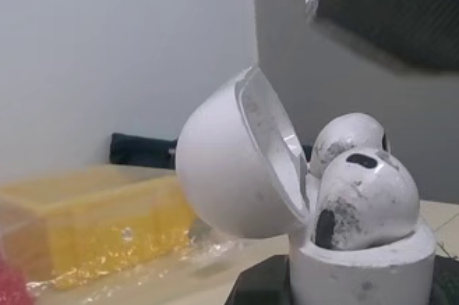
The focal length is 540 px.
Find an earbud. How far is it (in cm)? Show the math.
Pixel: (369, 202)
Opposite edges: (366, 148), (366, 248)
Size in the image = 248 - 148 = 100 px
Physical size ~ 1.4 cm
Distance = focal length * physical size / size in the image = 540 * 1.4 / 100 = 7.6 cm
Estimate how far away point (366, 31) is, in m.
0.112
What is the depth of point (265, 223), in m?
0.074
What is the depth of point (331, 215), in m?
0.071
